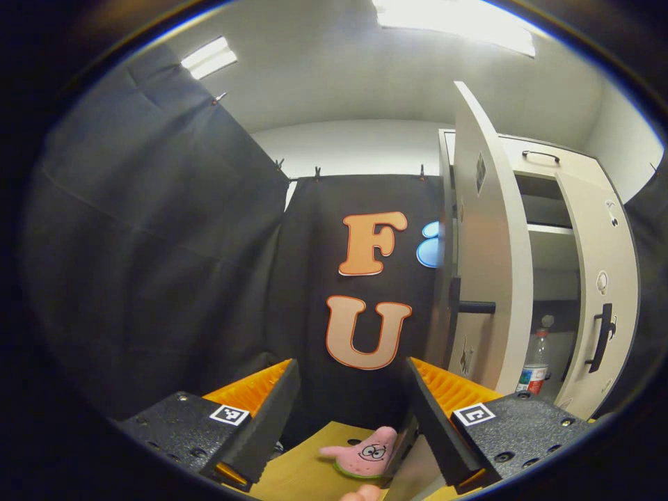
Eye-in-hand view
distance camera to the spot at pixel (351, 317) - 774mm
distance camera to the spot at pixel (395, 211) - 867mm
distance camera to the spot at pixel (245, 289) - 739mm
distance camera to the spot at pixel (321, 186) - 1032mm
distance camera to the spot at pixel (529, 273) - 93mm
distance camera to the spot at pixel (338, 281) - 832mm
